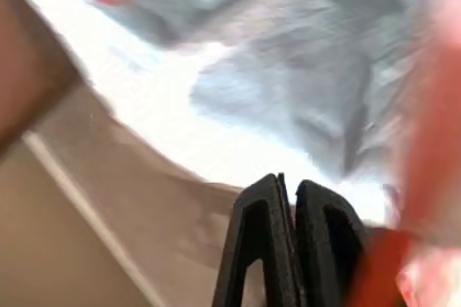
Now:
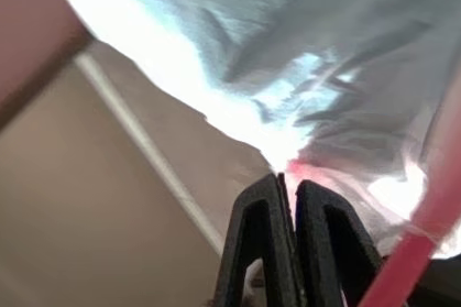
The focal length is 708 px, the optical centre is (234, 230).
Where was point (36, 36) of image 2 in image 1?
out of view
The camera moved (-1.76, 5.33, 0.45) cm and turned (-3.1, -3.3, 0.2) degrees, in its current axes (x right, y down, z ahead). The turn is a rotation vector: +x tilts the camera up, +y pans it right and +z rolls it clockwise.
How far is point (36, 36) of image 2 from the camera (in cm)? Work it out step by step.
Match in image 1: out of view, so can't triangulate
Estimated depth ≈ 76.1 cm
